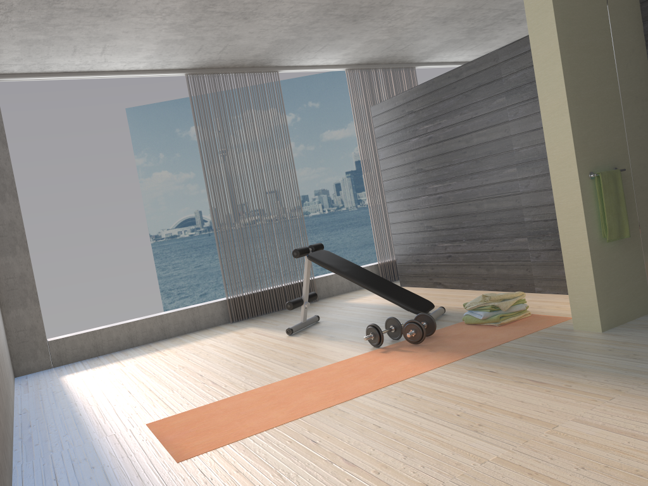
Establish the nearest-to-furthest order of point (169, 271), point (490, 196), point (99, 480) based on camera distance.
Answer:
point (99, 480) → point (490, 196) → point (169, 271)

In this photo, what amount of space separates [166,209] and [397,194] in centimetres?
3154

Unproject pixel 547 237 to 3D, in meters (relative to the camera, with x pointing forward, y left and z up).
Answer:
(4.72, -1.88, 0.05)

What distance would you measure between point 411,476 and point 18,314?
14.7 ft

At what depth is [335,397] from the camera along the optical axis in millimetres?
3069

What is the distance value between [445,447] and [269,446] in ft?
2.64

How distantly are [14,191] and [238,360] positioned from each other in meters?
2.78

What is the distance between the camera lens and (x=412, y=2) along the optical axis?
512cm

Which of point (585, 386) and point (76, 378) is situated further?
point (76, 378)

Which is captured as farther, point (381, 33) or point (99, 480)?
point (381, 33)

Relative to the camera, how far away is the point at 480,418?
2.46 meters

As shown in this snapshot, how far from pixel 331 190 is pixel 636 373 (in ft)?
109

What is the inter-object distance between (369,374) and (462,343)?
2.37ft

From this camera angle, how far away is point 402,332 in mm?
3913

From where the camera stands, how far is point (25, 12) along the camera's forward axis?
3.98 m

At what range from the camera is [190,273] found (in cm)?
3615

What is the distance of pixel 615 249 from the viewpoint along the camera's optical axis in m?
3.52

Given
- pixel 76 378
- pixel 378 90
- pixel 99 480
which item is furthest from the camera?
pixel 378 90

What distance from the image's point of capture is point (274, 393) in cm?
332

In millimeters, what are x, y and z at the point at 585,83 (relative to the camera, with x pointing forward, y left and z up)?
(3435, -1598, 974)

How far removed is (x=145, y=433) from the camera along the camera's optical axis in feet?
9.92

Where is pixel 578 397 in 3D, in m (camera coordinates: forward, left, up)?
(2.51, -1.14, -0.69)

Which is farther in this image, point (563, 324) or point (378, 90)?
point (378, 90)
